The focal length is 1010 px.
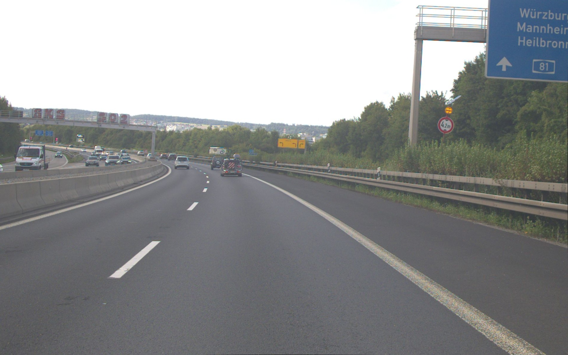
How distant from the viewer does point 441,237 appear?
20.2m

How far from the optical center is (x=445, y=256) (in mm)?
16482

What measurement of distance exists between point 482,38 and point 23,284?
38.6 m

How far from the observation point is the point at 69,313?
397 inches

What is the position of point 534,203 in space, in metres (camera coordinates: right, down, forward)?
(5.69, 0.67, 22.91)

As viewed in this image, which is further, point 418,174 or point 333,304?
point 418,174

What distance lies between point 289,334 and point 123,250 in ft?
27.7

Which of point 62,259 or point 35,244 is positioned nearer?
point 62,259

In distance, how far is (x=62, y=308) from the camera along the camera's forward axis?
10374 mm

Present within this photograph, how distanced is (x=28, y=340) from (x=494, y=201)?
20.0 metres

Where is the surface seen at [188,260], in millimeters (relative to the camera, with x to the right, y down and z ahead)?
(-1421, 1304, 15413)

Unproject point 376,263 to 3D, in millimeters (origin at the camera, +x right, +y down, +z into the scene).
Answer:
(1413, 1334, 15222)

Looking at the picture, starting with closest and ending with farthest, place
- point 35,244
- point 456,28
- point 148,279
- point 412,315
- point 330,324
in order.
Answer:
point 330,324
point 412,315
point 148,279
point 35,244
point 456,28

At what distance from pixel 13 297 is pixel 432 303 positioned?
452 centimetres

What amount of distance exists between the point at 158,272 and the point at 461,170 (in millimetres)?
20238

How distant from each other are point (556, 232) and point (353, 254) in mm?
7577

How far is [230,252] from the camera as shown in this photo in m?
16.8

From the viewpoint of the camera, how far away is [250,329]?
30.3 ft

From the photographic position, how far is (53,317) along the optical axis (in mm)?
9740

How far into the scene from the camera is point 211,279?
13.0 m

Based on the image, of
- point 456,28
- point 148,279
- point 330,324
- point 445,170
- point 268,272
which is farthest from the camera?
point 456,28

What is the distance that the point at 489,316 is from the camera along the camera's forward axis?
33.2 ft

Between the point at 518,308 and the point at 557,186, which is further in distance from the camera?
the point at 557,186
